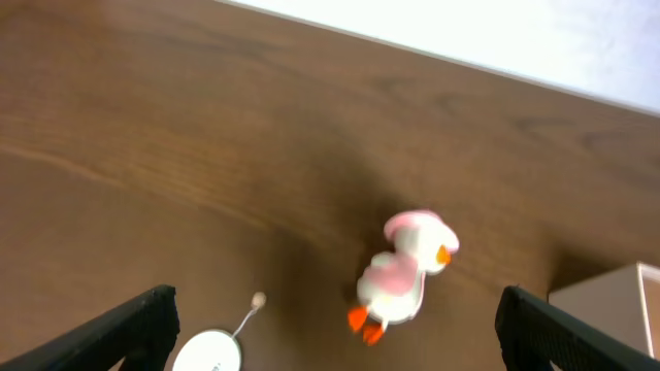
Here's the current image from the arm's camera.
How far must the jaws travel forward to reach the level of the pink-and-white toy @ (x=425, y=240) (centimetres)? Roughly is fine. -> ~17 cm
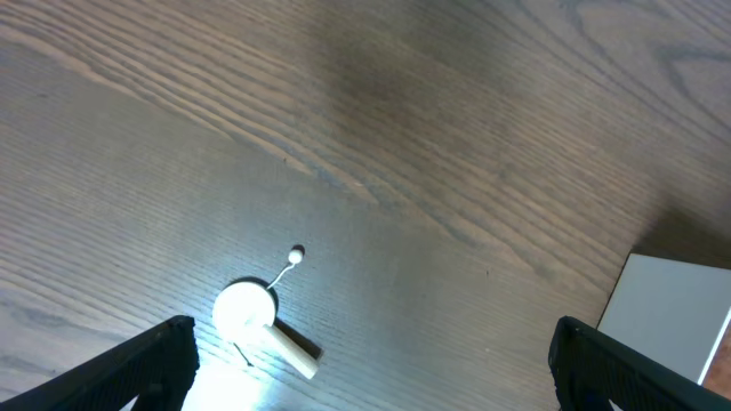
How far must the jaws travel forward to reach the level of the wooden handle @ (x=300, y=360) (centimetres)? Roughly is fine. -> ~15 cm
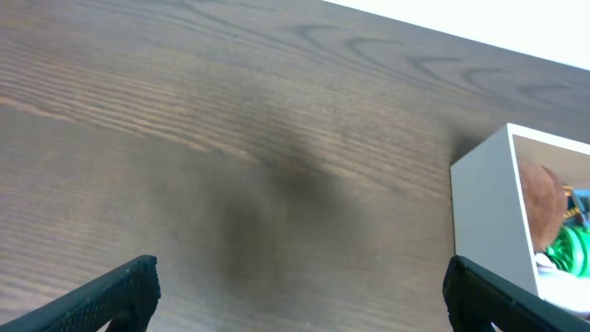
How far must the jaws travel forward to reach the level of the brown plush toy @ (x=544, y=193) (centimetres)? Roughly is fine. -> ~18 cm
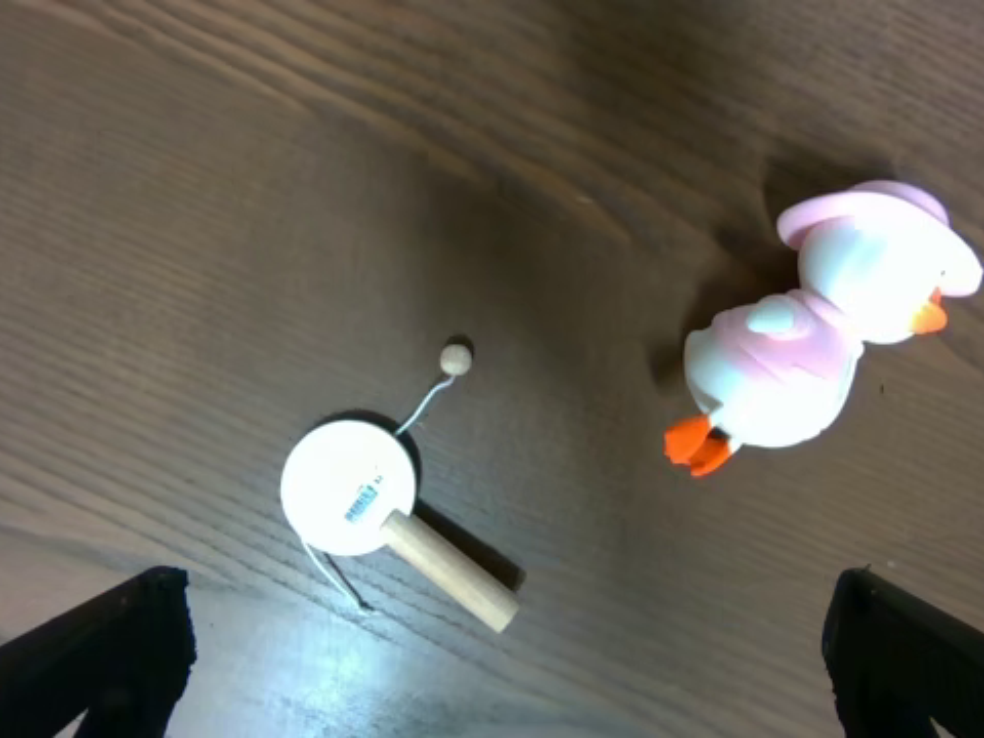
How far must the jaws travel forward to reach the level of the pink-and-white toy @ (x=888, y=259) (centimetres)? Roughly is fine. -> ~14 cm
